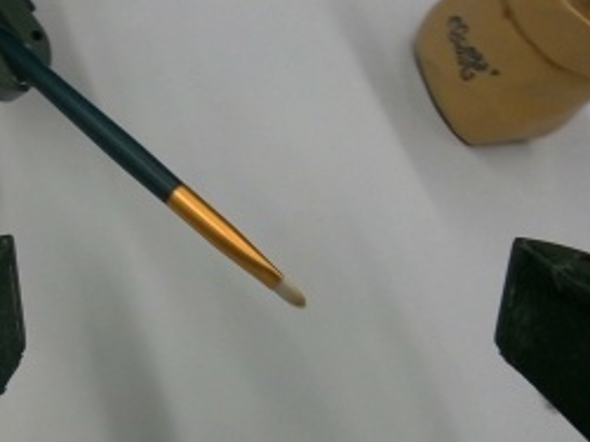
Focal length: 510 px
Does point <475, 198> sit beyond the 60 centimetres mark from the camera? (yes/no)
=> No
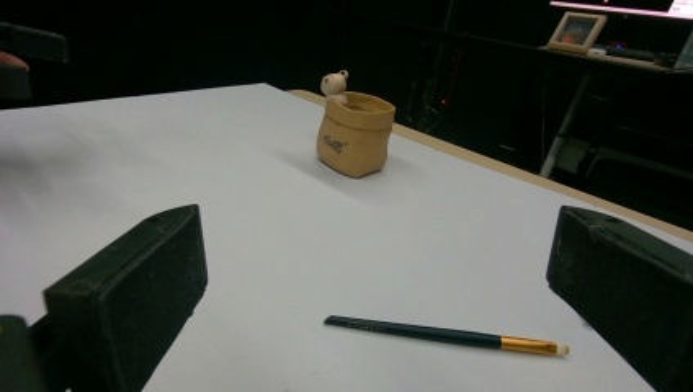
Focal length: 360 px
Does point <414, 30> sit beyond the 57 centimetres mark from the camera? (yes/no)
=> Yes
